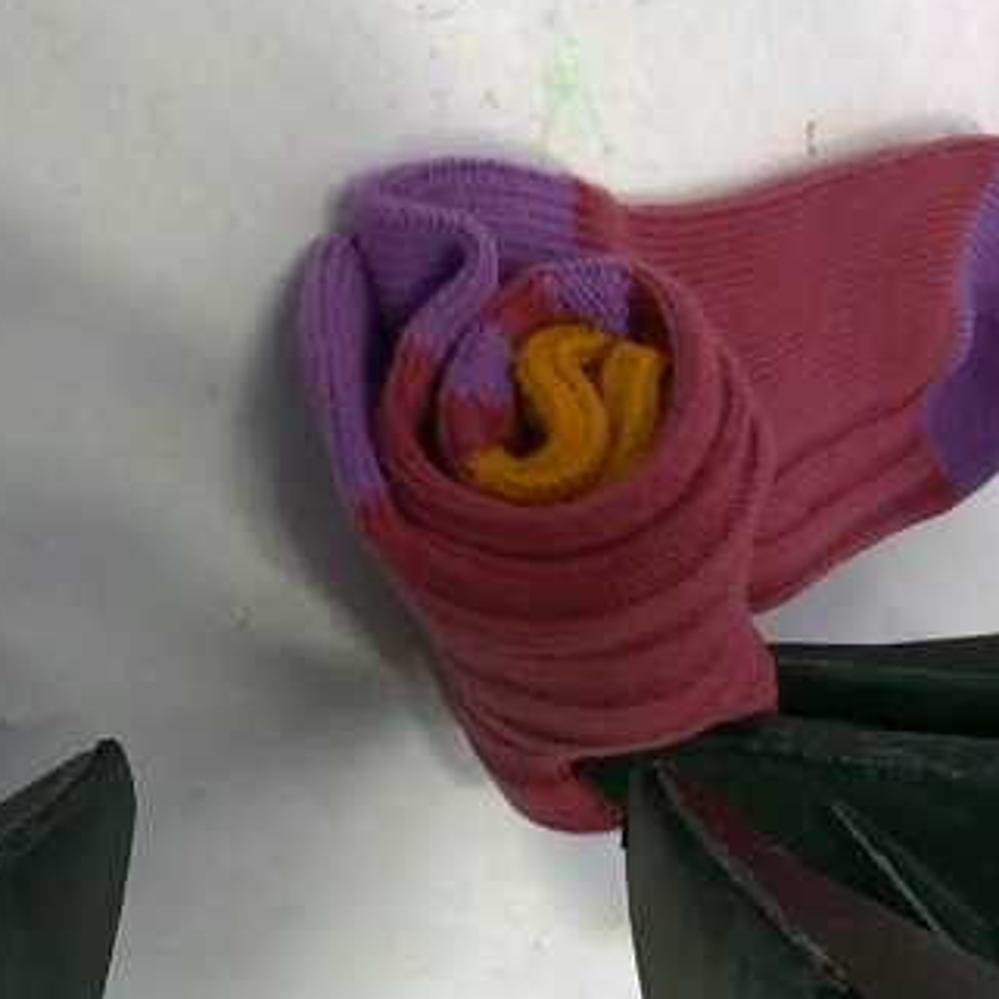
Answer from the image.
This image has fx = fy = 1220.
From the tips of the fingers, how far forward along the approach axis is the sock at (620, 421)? about 41 mm
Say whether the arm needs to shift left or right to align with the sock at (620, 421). right
